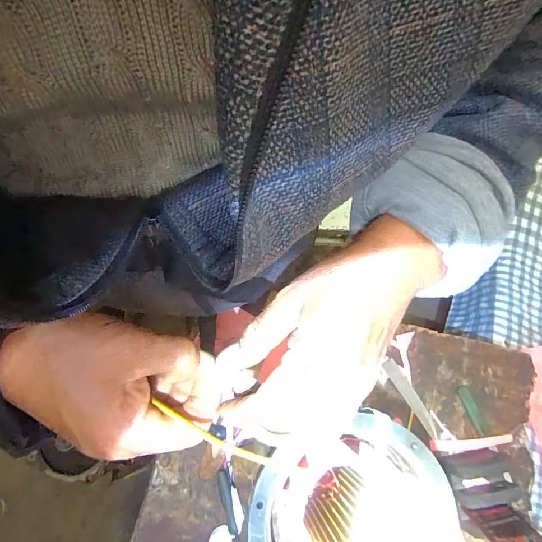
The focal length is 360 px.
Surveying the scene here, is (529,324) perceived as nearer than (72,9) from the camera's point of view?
No

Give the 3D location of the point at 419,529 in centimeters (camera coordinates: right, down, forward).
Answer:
(16.0, 27.9, 36.7)

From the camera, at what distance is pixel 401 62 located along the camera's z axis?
15.1cm

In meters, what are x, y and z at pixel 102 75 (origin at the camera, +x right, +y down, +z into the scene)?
(-0.075, -0.086, 0.165)

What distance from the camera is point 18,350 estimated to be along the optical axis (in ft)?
0.585

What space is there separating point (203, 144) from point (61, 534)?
1.403 m

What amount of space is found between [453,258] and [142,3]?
0.209 metres

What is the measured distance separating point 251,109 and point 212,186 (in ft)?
0.363

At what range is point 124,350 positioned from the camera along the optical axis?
0.195 metres

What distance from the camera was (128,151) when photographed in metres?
0.219

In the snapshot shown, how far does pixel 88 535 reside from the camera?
45.56 inches

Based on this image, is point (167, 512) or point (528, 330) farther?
point (528, 330)

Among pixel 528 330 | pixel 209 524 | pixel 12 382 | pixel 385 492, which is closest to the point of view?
pixel 12 382

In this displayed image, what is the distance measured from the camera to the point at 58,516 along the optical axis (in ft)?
3.593

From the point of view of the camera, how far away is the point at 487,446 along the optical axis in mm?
697

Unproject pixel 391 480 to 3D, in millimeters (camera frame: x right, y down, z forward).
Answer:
(136, 238, 389)

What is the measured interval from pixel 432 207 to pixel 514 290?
103.1 centimetres

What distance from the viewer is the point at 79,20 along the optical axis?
0.484 feet

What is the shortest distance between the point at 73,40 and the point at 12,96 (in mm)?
40

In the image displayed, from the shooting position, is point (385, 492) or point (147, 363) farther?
point (385, 492)

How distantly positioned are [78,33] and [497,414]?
884mm

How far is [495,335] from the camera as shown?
99.9cm

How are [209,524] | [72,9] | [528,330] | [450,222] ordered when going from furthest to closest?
[528,330] → [209,524] → [450,222] → [72,9]
